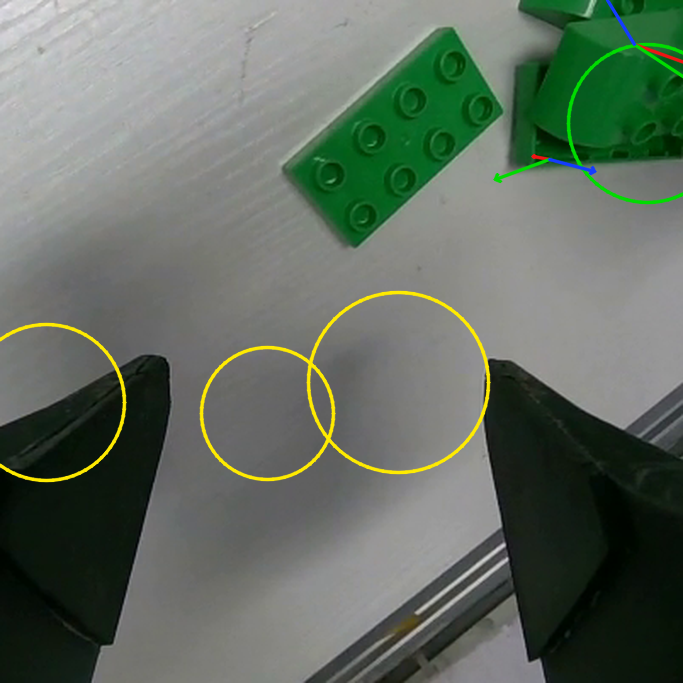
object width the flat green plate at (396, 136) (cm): 3.2
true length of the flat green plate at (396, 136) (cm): 6.4
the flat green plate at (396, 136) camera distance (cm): 19.5
